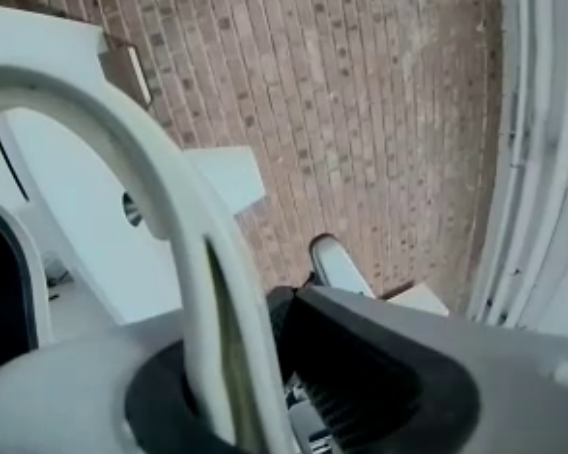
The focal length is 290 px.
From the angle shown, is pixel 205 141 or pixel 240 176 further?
pixel 205 141

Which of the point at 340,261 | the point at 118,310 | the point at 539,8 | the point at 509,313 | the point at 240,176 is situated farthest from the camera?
the point at 509,313

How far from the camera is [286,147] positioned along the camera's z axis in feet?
3.72

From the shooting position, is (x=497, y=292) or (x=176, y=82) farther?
(x=497, y=292)

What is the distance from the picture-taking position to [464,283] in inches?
86.99

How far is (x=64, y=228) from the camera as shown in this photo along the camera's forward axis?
1.489 ft

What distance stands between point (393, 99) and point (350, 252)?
0.82 meters

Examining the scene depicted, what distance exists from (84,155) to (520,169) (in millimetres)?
2016

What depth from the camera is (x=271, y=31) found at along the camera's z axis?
859 mm

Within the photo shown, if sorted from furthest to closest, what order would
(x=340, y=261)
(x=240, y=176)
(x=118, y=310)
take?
1. (x=240, y=176)
2. (x=118, y=310)
3. (x=340, y=261)

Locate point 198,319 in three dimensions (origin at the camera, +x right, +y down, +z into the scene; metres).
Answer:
(-0.021, 0.024, 0.074)

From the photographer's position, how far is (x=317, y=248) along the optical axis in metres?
0.23

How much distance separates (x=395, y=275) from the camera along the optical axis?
1812mm

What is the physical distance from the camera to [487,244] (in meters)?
1.96

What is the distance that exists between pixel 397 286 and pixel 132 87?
1.84 m

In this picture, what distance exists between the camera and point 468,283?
2237mm

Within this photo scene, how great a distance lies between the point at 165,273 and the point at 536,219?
78.40 inches

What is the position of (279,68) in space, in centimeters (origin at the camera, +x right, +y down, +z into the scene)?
(-2.0, -56.7, 94.4)

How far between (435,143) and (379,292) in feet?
3.28

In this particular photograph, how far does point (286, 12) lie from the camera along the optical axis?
2.722 feet

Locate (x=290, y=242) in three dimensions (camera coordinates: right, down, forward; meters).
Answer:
(0.032, 0.075, 1.420)

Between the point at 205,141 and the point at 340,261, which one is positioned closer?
the point at 340,261

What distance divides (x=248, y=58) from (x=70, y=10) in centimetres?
64.2
